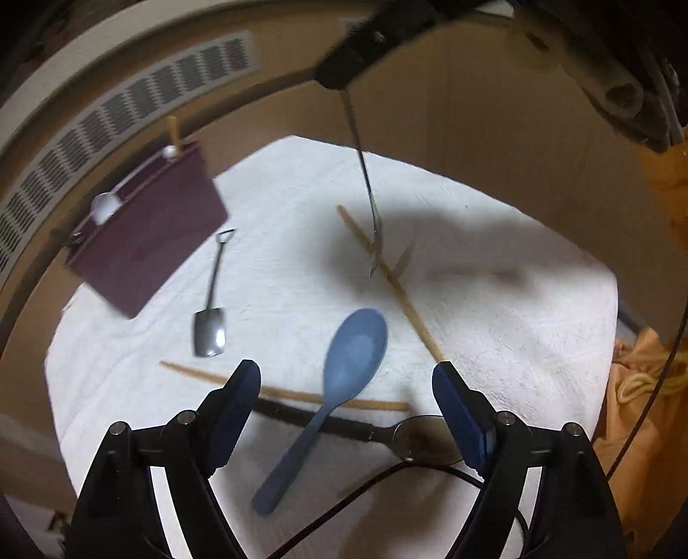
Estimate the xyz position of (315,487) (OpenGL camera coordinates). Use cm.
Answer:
(-1.7, -11.4, -12.2)

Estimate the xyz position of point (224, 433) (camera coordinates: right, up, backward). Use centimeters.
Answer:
(-3.8, -4.5, -6.9)

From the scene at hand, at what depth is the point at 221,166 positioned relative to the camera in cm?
35.3

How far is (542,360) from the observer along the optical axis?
5.60 inches

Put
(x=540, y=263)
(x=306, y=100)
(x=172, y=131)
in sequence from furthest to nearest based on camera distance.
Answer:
(x=306, y=100)
(x=172, y=131)
(x=540, y=263)

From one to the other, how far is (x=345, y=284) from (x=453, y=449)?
0.459ft

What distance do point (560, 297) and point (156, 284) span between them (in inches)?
15.60

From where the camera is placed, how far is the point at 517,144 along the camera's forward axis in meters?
0.564

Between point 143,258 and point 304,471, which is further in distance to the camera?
point 143,258

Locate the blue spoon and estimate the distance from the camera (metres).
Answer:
(345, 377), 0.156 metres

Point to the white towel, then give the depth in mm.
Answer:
(517,301), 172 mm

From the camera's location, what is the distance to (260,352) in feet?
0.587

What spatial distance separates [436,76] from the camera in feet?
1.858

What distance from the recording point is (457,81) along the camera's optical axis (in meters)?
0.538

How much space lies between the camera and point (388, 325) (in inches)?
7.03

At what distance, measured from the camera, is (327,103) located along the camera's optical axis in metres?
0.427

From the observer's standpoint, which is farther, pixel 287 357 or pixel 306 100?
pixel 306 100

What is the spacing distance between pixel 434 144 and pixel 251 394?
3.095 ft

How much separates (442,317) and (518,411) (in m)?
0.086

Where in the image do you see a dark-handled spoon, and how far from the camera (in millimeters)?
[413, 433], 134 millimeters
